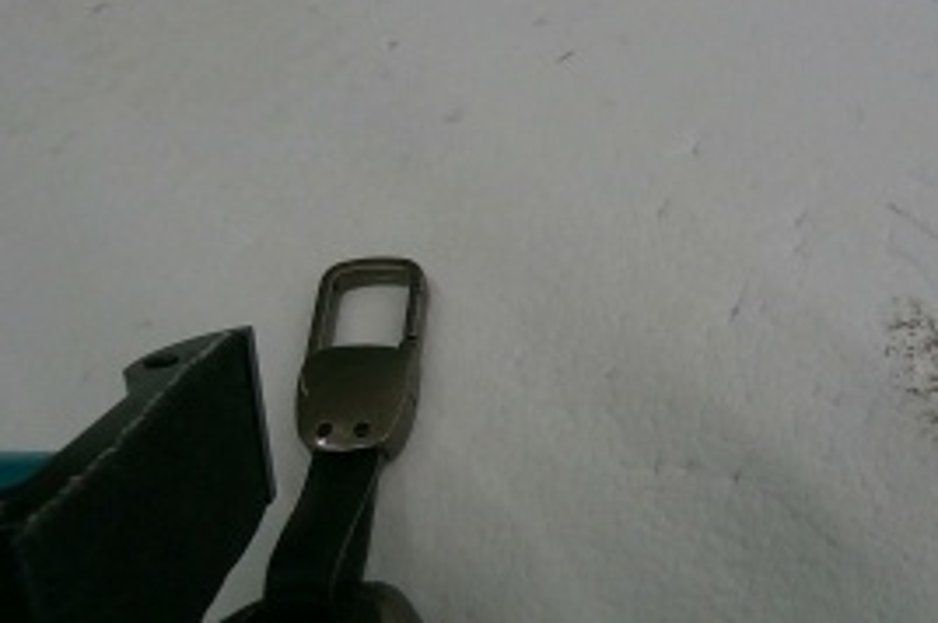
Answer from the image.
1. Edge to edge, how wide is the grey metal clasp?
I'd estimate 2 cm.
